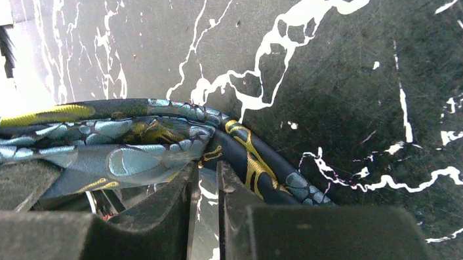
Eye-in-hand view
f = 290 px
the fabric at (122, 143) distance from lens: 0.122 meters
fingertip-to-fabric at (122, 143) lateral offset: 0.034 meters to the left
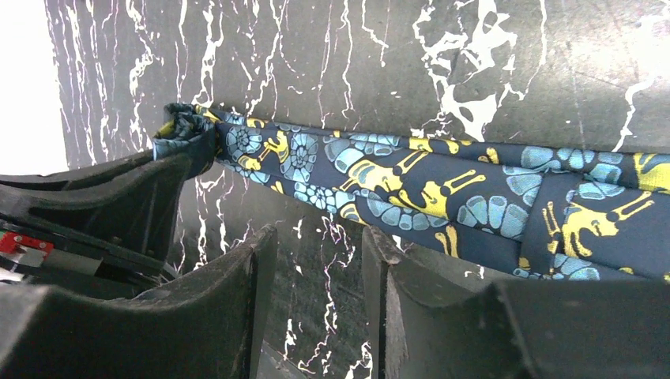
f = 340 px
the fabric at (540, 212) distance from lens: 0.145 meters
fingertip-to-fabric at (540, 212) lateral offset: 0.095 meters to the right
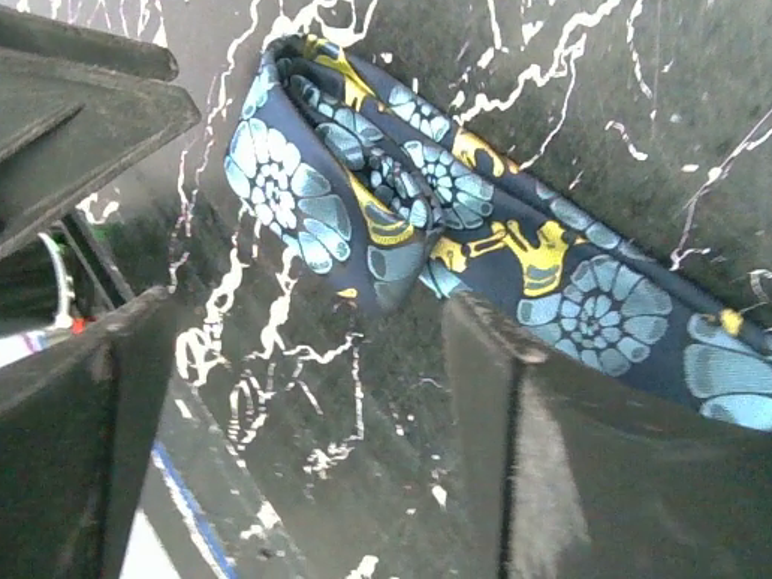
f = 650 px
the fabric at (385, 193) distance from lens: 0.183 meters
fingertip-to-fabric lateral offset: 0.021 meters to the right
